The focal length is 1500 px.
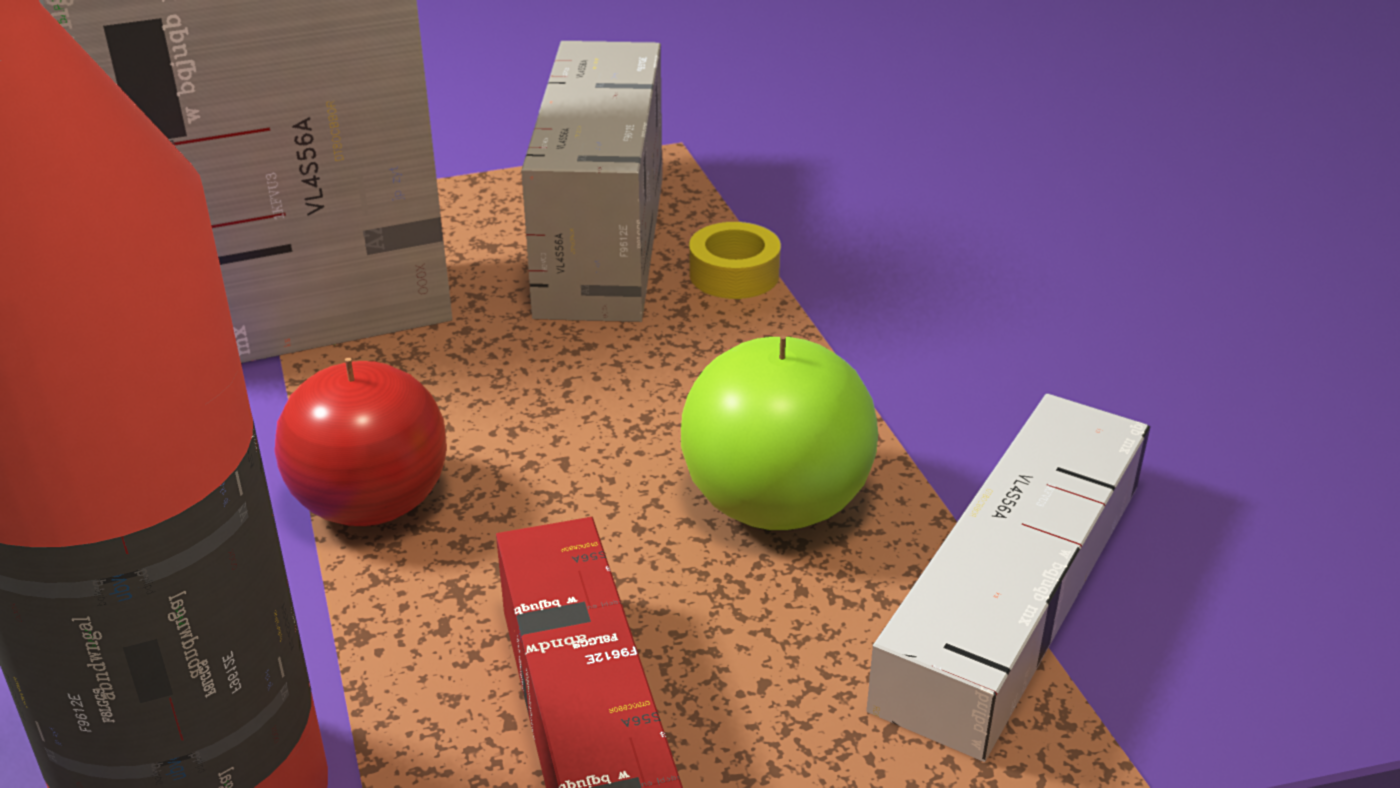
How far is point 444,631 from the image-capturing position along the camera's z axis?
1.930 feet

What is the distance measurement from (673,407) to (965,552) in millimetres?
186

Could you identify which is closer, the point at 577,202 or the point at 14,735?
the point at 14,735

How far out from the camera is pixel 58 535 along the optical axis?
0.397 meters

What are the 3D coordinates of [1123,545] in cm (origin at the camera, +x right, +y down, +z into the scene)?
(17.9, 6.4, 63.3)

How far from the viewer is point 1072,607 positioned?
602 mm

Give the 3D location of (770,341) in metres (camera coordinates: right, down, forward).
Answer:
(0.029, -0.022, 0.621)

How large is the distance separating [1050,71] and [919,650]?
611 millimetres

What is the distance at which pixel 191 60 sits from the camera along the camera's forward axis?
647 mm

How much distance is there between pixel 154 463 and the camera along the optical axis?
1.304ft

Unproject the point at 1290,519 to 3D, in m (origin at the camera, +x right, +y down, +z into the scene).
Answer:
(0.255, 0.054, 0.647)

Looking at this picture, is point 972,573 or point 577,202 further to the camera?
point 577,202

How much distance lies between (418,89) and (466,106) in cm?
29.4

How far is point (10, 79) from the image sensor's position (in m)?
0.350

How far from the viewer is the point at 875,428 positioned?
61.8cm

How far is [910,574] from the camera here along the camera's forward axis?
61.6 cm

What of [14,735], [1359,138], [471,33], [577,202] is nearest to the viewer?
[14,735]

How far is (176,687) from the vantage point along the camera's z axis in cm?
43.8

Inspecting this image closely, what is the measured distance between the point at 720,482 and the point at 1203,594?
202 mm

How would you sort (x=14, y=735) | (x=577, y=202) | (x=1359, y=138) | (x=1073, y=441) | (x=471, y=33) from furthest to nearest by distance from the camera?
(x=471, y=33)
(x=1359, y=138)
(x=577, y=202)
(x=1073, y=441)
(x=14, y=735)

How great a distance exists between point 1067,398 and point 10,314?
0.497 metres

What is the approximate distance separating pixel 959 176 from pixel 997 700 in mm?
455
